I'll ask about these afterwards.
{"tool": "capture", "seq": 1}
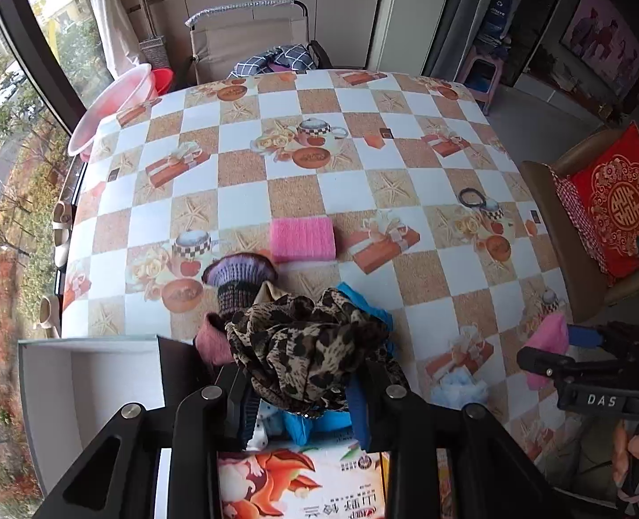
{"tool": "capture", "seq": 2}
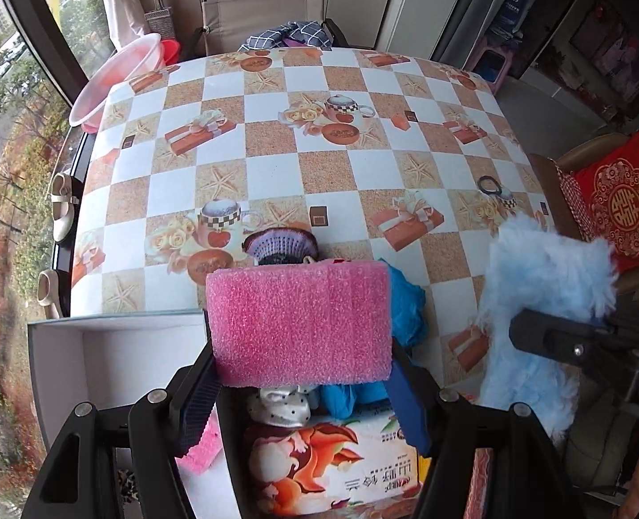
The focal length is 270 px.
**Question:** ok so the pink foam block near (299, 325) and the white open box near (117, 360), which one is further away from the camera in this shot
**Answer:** The white open box.

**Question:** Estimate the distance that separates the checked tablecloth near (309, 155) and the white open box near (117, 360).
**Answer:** ~34.3 cm.

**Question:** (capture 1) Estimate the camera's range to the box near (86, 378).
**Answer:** ~22.3 cm.

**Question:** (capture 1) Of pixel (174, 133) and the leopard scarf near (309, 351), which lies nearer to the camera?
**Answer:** The leopard scarf near (309, 351).

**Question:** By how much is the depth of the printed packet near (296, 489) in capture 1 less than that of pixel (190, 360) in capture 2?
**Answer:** 8.3 cm.

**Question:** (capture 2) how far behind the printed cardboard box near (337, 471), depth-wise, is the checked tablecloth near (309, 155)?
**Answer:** ~15.4 cm.

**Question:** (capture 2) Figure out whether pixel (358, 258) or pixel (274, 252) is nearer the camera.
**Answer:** Pixel (274, 252).

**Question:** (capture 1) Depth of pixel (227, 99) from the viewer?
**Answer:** ~38.8 cm.

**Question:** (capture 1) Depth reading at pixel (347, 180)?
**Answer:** ~35.0 cm.

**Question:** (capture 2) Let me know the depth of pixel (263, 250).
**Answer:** ~25.5 cm.

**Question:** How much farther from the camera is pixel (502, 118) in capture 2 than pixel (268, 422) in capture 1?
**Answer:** 22.7 cm.

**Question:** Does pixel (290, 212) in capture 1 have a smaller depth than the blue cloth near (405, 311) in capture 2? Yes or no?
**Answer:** No.

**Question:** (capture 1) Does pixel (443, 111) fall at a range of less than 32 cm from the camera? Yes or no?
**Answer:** No.

